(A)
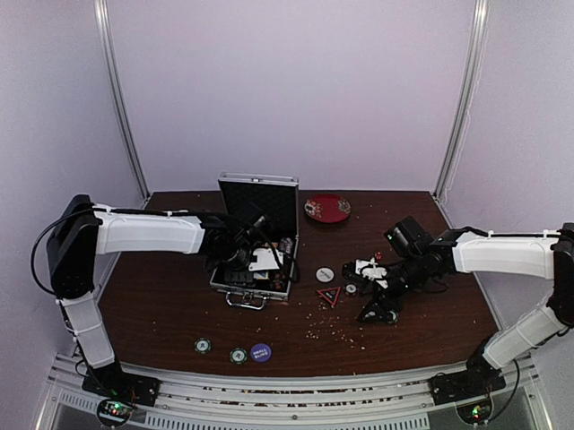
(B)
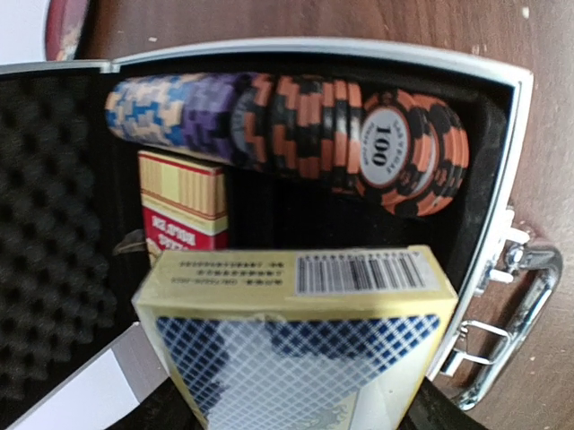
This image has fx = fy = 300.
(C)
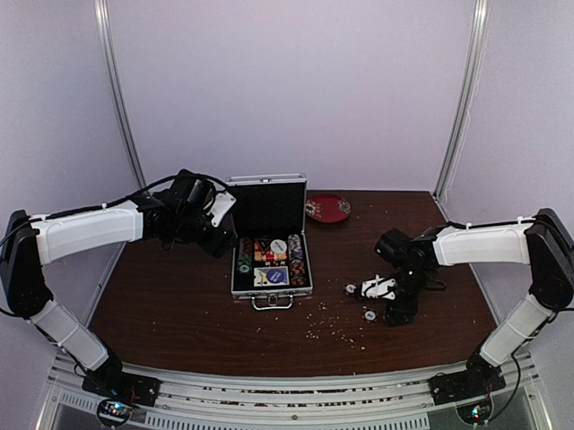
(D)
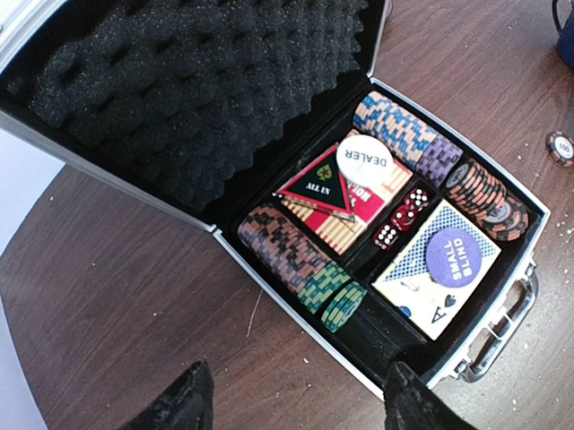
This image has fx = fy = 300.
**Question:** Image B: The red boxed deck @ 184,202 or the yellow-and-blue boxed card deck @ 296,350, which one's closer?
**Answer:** yellow-and-blue boxed card deck

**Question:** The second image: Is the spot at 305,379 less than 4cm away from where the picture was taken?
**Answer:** No

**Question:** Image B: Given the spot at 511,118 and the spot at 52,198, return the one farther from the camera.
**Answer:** spot at 52,198

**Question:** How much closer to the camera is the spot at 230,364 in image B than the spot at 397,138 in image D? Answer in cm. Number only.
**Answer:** 16.9

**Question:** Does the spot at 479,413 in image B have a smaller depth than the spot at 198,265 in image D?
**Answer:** Yes

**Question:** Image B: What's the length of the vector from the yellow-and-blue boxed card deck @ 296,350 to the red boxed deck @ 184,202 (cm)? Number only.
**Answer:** 11.9

